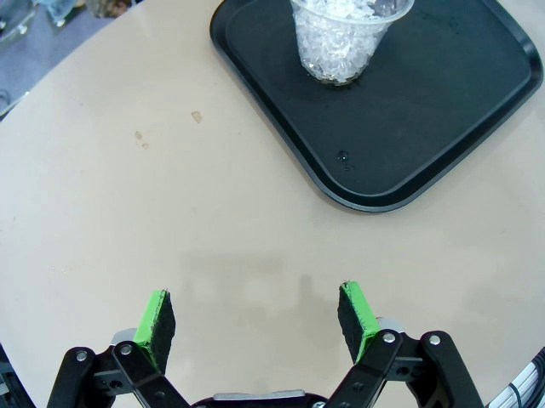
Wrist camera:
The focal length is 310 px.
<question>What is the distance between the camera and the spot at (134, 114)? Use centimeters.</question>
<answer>27.0</answer>
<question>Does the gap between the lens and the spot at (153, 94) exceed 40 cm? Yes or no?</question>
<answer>No</answer>
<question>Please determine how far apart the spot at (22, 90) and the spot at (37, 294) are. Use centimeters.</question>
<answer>183.2</answer>
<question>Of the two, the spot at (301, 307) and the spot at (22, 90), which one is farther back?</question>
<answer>spot at (22, 90)</answer>
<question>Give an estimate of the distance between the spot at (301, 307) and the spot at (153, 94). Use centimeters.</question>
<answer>23.6</answer>
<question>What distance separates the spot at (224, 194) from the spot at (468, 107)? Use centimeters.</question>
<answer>24.5</answer>
